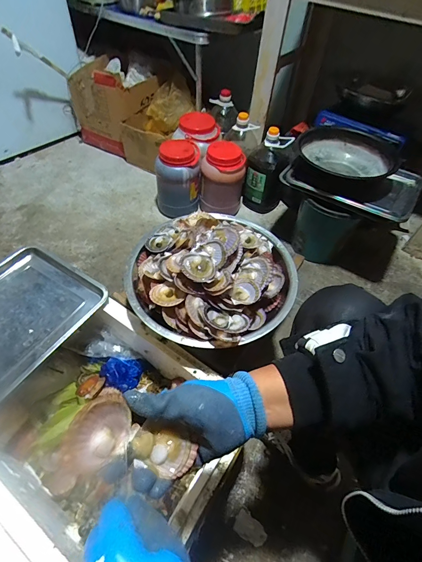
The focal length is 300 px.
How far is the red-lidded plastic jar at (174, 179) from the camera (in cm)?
123.1
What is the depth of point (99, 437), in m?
0.296
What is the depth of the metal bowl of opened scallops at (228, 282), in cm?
66.7
